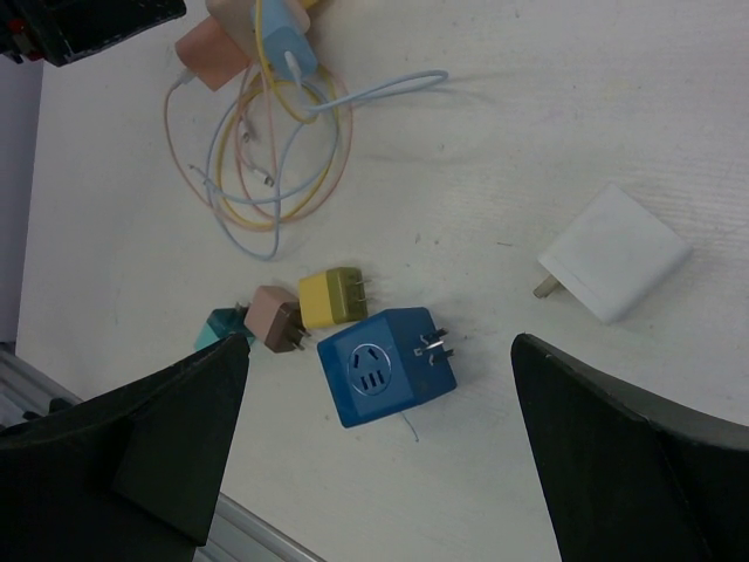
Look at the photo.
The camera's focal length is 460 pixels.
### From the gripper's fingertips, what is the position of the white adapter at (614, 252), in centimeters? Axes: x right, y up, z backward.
[12.0, 3.6, -8.5]

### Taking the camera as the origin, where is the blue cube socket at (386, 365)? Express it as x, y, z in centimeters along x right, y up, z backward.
[0.2, -4.6, -27.2]

